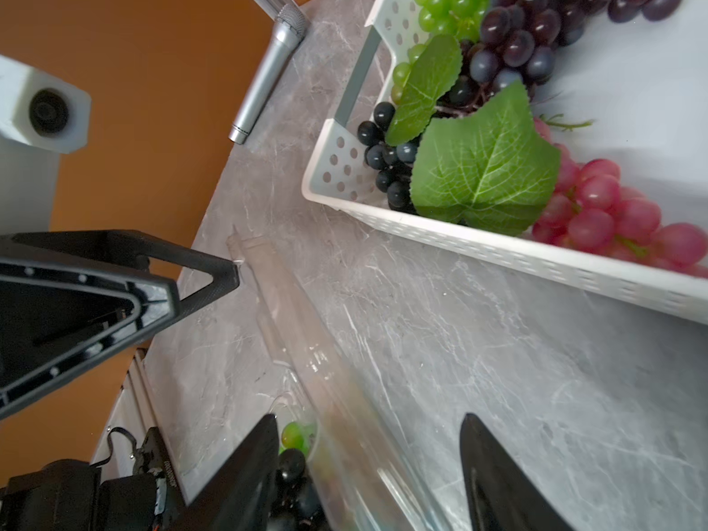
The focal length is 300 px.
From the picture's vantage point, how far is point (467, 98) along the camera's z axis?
200 mm

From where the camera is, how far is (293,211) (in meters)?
0.400

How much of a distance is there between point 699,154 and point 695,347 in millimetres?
94

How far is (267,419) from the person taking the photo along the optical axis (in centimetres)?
9.5

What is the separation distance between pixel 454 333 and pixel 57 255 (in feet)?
0.711

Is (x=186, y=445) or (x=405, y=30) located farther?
(x=186, y=445)

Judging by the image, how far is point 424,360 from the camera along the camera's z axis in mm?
226

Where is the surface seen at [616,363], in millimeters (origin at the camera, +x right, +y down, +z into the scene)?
(140, 48, 155)

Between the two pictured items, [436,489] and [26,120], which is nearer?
[26,120]

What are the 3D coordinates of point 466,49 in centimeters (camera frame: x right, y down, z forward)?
(8.2, -14.6, 21.1)

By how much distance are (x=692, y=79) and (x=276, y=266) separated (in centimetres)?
38.5

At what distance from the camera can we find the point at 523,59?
0.178 metres

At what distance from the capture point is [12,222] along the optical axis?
156 mm

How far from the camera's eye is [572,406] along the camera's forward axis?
163 millimetres

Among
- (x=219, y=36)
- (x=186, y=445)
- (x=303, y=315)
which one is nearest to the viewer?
(x=303, y=315)

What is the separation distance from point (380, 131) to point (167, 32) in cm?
53.4

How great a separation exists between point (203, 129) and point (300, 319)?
0.477 metres

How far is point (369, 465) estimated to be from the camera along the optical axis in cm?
23.4

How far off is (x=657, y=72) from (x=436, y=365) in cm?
22.1

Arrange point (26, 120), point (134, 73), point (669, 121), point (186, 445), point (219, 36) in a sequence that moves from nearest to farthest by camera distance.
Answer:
point (26, 120) → point (669, 121) → point (186, 445) → point (134, 73) → point (219, 36)

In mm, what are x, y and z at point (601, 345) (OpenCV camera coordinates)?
(137, 41, 161)

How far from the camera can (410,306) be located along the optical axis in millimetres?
247
